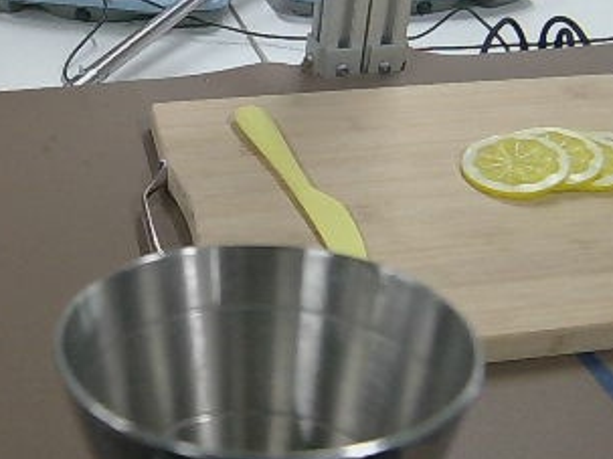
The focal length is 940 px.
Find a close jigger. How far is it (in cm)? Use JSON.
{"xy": [270, 399], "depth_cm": 13.8}
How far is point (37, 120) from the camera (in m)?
0.618
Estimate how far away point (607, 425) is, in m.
0.401
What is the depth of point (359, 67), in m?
0.663
